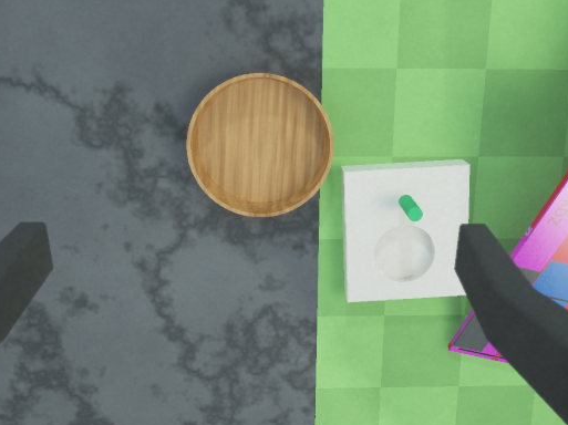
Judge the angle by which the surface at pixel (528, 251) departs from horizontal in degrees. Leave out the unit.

25

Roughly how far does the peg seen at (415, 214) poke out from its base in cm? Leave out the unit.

2.2

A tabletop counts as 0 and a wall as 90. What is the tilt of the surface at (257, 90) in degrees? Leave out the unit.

0

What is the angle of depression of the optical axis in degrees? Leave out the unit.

72

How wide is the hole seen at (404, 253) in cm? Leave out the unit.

3.3

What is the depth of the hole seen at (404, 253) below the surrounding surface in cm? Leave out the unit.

0.6

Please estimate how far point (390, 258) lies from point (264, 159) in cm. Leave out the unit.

8.8

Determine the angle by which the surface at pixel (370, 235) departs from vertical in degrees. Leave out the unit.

90

